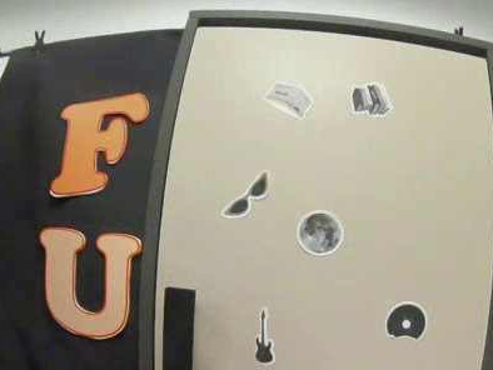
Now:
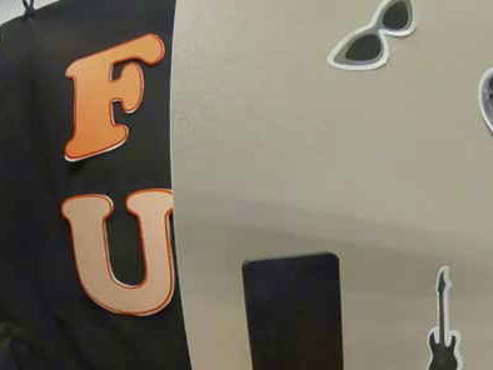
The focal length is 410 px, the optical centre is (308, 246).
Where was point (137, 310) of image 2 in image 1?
[92, 333]
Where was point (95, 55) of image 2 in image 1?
[89, 103]
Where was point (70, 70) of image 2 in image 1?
[66, 112]
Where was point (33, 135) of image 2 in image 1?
[24, 165]
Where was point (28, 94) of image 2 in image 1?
[25, 126]
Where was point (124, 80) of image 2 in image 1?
[110, 132]
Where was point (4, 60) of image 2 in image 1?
[9, 87]
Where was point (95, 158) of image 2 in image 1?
[76, 197]
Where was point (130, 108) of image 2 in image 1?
[112, 159]
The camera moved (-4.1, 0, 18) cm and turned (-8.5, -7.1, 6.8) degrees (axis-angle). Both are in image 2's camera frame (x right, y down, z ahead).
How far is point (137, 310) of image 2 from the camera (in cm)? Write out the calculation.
Same point in image 1: (92, 333)
Lens distortion: too large to triangulate
Estimated depth ≈ 79.1 cm
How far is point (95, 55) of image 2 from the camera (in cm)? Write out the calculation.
Same point in image 1: (89, 103)
Lens distortion: too large to triangulate
Estimated depth ≈ 73.9 cm
